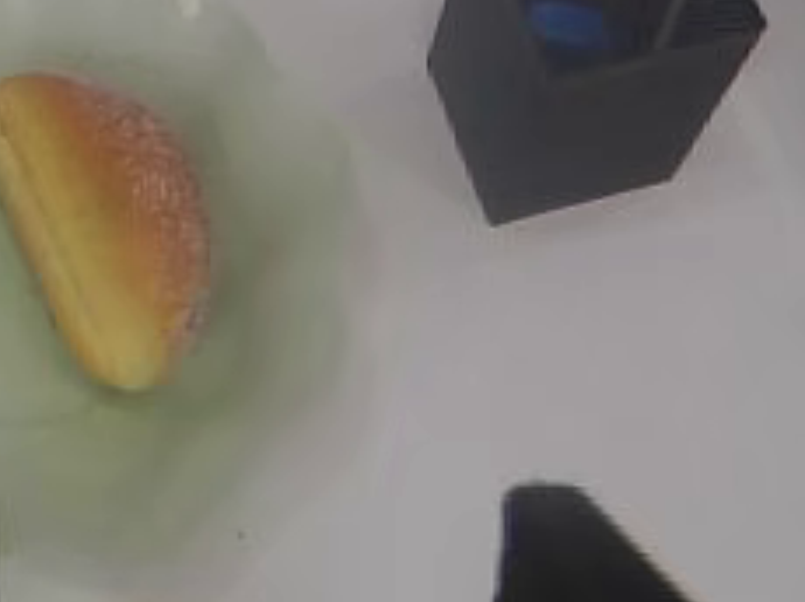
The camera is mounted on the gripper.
| the bread near column 96, row 183 actual length | 10.5 centimetres. |
| the bread near column 96, row 183 - width | 5.9 centimetres. |
